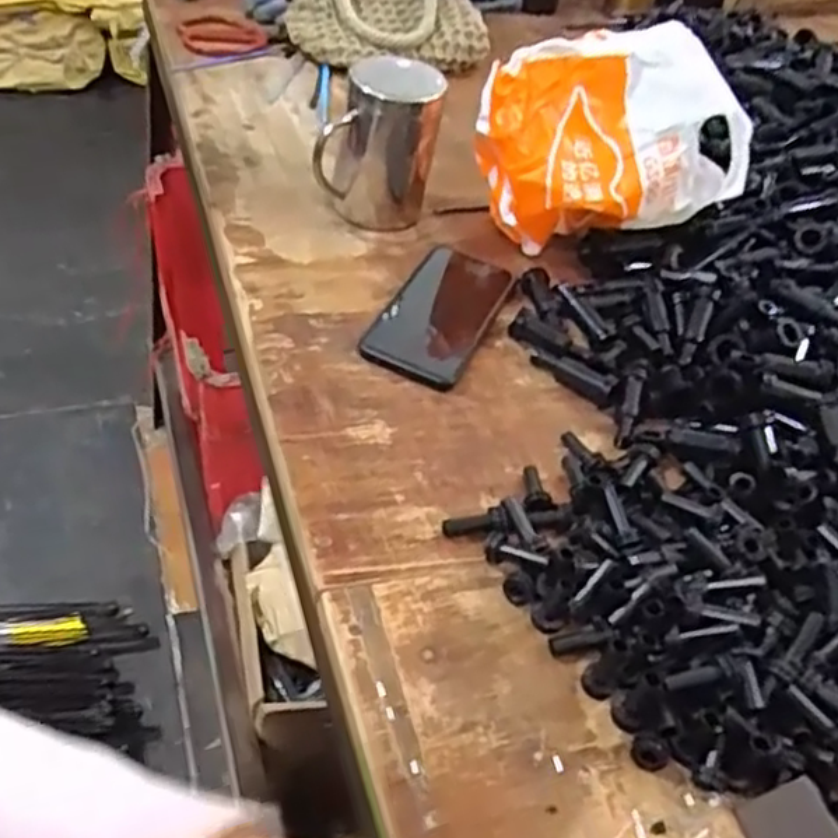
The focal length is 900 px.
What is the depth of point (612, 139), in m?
0.666
